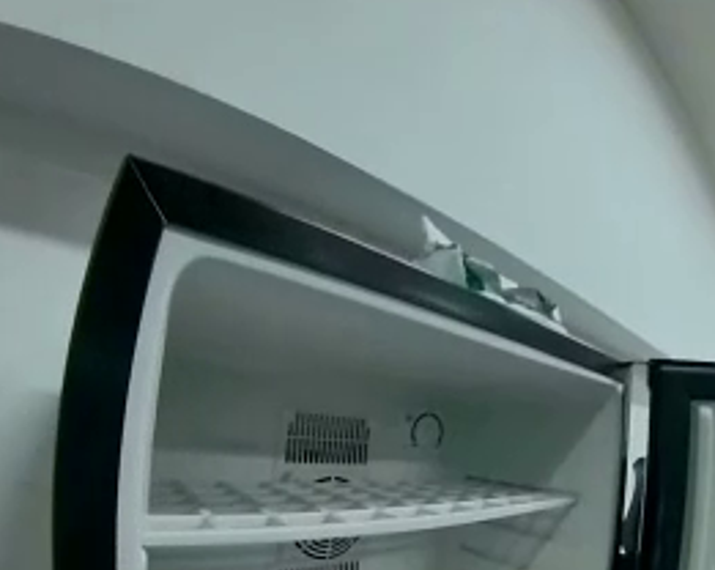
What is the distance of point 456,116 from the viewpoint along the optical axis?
67.0 cm

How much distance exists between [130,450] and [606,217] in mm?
1101

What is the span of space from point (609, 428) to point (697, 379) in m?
0.095

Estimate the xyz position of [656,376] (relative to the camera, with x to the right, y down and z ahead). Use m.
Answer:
(0.259, 0.071, 0.293)

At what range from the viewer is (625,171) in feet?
3.573

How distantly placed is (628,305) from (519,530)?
83.0 cm

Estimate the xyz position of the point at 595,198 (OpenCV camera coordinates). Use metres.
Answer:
(0.571, -0.242, 0.929)

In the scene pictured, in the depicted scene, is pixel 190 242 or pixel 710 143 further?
pixel 710 143

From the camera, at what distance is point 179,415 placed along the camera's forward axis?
329 millimetres

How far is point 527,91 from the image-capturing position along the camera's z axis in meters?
0.825

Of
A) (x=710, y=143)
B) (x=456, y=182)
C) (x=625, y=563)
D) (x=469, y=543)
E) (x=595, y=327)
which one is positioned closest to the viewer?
(x=625, y=563)

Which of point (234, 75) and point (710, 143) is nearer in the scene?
point (234, 75)

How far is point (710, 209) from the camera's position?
1.864 m

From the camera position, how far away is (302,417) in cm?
38.3

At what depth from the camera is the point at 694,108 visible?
6.182 ft

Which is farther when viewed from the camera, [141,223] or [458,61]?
[458,61]

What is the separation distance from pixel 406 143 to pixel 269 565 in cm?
54.4

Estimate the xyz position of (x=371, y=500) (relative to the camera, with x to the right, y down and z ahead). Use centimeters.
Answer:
(0.4, 16.1, 29.0)

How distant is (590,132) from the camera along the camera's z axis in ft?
3.224

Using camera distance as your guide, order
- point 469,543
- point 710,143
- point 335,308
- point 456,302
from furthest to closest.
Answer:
point 710,143, point 469,543, point 456,302, point 335,308

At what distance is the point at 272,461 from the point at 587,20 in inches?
60.87

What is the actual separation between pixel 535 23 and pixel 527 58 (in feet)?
0.557

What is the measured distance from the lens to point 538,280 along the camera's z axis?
762 mm
